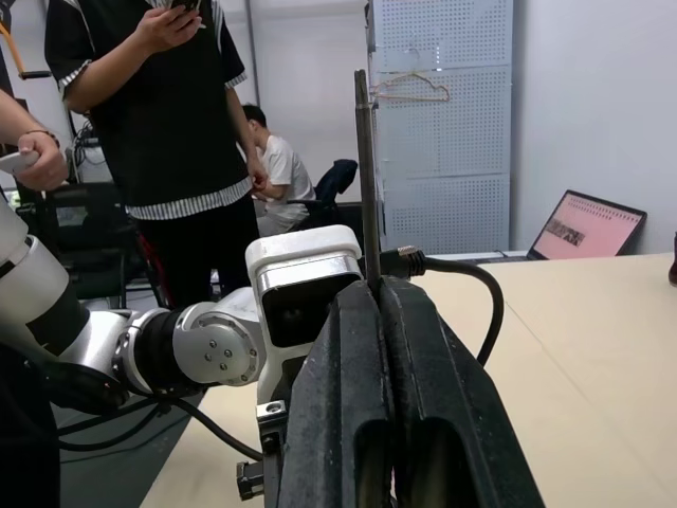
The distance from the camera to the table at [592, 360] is 468 millimeters.
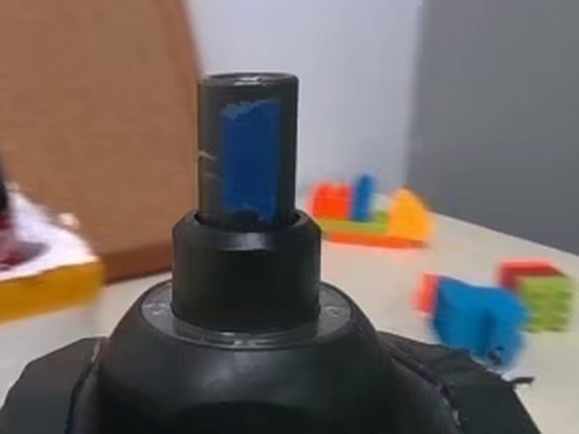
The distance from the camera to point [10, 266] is 295 millimeters.
